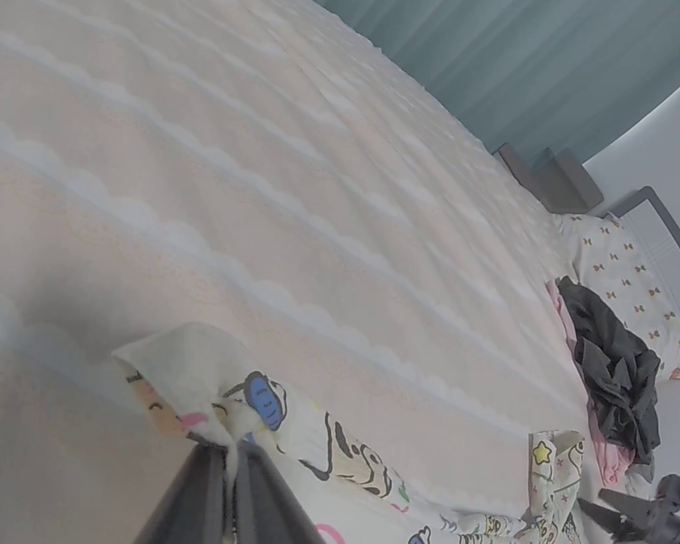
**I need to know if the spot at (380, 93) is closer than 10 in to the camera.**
no

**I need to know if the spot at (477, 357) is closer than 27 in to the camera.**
yes

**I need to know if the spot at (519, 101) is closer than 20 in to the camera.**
no

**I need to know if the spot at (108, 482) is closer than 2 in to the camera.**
no

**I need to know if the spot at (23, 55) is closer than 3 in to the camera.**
no

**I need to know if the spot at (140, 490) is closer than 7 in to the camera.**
yes

